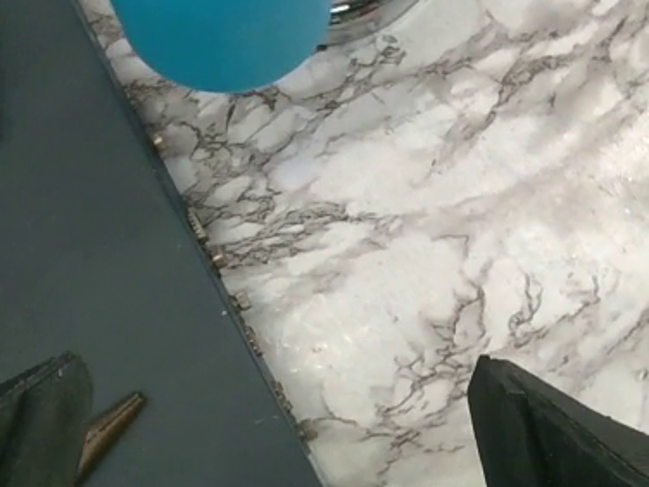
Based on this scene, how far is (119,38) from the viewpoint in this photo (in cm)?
38.0

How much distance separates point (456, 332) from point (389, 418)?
0.175 ft

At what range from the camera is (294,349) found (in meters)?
0.336

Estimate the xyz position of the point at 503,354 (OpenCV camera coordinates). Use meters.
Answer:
(0.087, 0.054, 0.327)

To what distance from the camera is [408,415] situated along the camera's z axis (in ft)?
1.065

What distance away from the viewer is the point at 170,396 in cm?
29.2

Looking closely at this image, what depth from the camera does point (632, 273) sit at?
331mm

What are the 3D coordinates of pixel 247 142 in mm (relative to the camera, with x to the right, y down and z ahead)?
(-41, -53, 361)

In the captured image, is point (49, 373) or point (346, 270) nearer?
point (49, 373)

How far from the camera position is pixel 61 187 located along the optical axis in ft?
1.038

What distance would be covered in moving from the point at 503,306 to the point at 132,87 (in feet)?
0.750

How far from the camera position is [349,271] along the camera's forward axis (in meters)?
0.342

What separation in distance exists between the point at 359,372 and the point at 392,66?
6.32 inches

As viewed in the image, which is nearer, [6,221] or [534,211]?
[6,221]

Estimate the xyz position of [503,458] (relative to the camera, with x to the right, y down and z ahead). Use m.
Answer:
(0.034, 0.041, 0.128)

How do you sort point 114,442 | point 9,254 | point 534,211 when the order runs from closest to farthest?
point 114,442, point 9,254, point 534,211

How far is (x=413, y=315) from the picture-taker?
1.098 feet

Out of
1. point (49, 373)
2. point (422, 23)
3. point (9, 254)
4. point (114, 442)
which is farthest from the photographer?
point (422, 23)

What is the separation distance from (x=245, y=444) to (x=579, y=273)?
18.0 centimetres

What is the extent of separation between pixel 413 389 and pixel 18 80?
0.244 meters

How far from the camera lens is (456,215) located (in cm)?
34.4

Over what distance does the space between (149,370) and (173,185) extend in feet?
0.311

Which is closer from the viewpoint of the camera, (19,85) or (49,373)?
(49,373)
